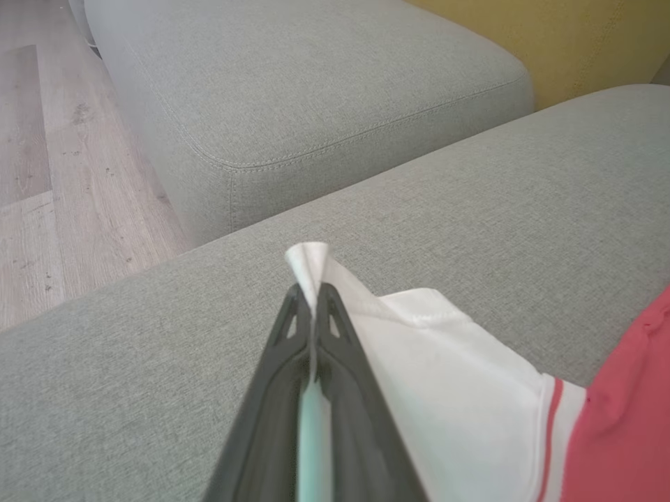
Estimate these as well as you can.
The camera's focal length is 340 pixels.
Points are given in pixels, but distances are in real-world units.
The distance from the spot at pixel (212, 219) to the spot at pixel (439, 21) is 20.9 in.
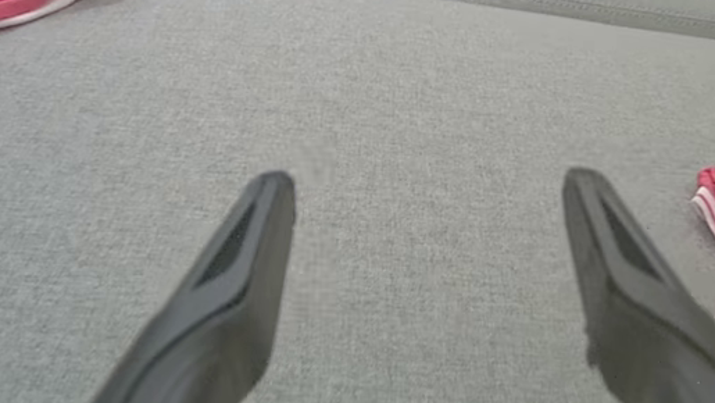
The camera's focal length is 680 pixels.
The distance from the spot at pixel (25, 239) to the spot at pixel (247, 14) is 7.7 in.
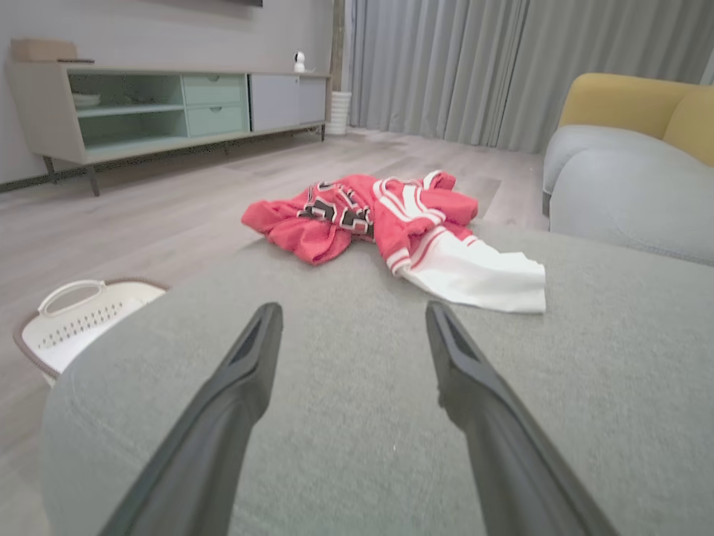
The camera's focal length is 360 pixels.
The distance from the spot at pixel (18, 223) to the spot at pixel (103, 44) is 39.6 in.
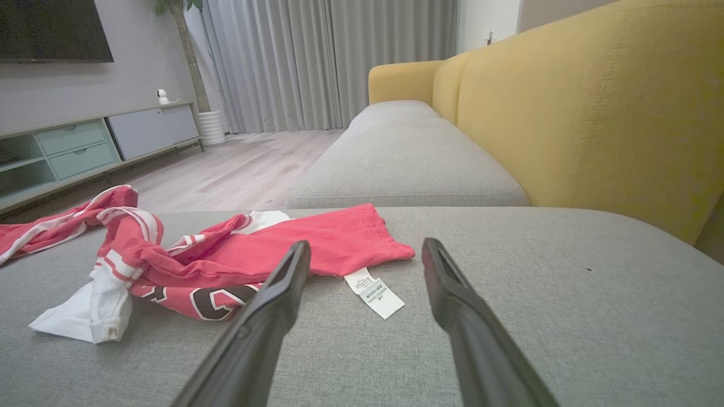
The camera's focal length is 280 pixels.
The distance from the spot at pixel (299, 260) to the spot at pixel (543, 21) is 64.7 in.
